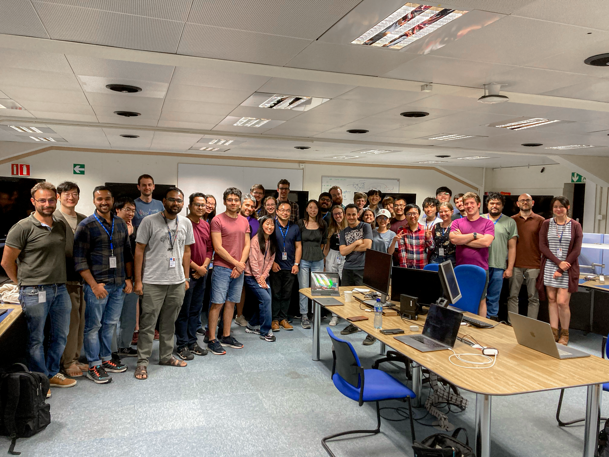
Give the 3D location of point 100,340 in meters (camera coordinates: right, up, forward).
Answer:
(-1.91, -1.05, 4.04)

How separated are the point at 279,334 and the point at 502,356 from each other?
3134mm

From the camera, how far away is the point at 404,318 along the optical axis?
3.58 m

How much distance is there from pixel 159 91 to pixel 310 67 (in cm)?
176

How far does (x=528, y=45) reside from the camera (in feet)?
10.2

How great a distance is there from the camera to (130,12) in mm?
2682

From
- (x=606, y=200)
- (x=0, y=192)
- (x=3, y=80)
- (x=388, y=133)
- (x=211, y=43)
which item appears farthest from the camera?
(x=606, y=200)

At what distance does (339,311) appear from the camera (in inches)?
149

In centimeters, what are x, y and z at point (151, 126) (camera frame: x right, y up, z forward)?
(-247, 163, 696)

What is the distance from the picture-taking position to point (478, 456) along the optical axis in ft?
7.38

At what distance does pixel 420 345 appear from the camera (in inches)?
112

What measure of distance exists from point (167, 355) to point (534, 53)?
412 cm

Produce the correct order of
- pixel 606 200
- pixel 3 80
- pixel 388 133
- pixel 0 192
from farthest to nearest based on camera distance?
pixel 606 200 > pixel 0 192 > pixel 388 133 > pixel 3 80

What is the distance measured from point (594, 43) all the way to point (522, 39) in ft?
1.74

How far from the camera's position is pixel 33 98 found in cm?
497

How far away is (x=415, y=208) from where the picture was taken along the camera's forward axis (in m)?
5.17

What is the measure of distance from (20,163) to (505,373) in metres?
10.8

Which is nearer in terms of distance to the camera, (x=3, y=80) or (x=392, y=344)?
(x=392, y=344)

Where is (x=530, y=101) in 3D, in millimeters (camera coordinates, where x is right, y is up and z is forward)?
(2406, 1348, 4609)

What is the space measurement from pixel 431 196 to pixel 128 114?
9.85 meters

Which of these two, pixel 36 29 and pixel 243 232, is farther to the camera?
pixel 243 232

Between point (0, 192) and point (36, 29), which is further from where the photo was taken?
point (0, 192)

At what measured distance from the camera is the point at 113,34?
10.1 feet
